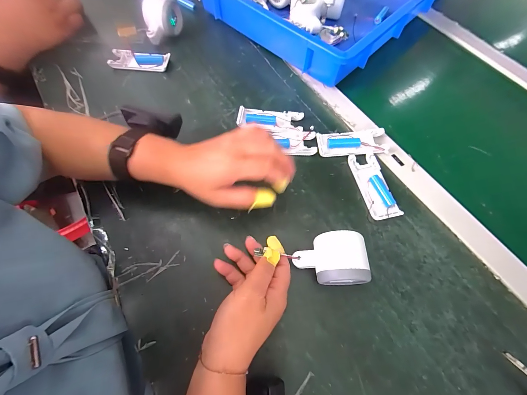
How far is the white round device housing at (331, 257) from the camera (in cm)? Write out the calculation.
Opposite edges: (292, 260), (368, 260)
True size ≈ 9.0 cm
Size in pixels = 368 - 292 = 76 px
Focal length ≈ 240 px
Depth = focal length × true size / size in pixels = 240 × 9.0 / 76 = 28.4 cm
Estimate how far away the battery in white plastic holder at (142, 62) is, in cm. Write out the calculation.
Opposite edges: (107, 60), (168, 64)
True size ≈ 11.3 cm
Size in pixels = √((168 - 107)² + (64 - 60)²) = 61 px
Depth = focal length × true size / size in pixels = 240 × 11.3 / 61 = 44.5 cm
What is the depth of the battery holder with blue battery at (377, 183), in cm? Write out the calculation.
Opposite edges: (353, 154), (385, 219)
True size ≈ 10.5 cm
Size in pixels = √((385 - 353)² + (219 - 154)²) = 72 px
Depth = focal length × true size / size in pixels = 240 × 10.5 / 72 = 35.0 cm
